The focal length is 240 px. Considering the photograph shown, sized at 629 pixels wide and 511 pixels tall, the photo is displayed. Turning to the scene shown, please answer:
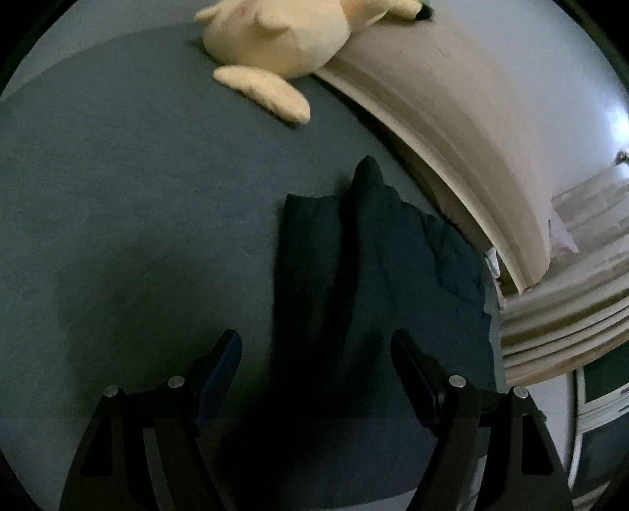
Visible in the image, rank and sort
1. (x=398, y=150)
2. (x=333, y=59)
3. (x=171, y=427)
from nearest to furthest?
(x=171, y=427) → (x=333, y=59) → (x=398, y=150)

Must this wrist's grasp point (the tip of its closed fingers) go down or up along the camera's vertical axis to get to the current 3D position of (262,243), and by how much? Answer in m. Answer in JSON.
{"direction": "up", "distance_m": 0.050}

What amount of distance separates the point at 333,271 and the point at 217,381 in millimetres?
97

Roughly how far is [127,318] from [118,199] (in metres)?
0.067

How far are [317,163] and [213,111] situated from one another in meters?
0.118

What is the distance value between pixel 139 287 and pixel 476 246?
0.750m

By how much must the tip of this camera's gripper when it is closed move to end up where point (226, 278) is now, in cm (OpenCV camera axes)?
(-5.1, -2.8, 0.0)

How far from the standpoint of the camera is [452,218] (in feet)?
1.764

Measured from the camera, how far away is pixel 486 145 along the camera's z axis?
1.150ft

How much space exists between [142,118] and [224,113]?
0.074 meters

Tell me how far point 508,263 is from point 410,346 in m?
0.674

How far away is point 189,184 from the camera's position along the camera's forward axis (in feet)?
0.431

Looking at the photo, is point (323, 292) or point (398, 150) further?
point (398, 150)

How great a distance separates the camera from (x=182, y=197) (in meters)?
0.126

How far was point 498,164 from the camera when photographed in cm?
36.9

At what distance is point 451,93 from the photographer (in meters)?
0.306

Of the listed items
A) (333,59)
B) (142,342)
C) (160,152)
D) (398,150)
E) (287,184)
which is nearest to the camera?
(142,342)

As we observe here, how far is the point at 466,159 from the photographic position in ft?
1.264

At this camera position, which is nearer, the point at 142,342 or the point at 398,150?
the point at 142,342

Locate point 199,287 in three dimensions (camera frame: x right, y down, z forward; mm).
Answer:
(-62, 11, 119)

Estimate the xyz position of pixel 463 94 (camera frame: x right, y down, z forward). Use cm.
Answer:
(27.4, -32.1, 30.4)

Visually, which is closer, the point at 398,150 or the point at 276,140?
the point at 276,140

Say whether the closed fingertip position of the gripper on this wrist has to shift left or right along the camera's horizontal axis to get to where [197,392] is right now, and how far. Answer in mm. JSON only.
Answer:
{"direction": "left", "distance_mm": 39}

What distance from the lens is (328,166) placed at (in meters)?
0.247

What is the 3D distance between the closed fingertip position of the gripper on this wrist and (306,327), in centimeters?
0.9

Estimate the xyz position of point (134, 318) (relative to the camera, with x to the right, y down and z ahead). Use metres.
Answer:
(-0.088, 0.025, 0.091)

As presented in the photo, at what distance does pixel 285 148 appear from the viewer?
0.670 ft
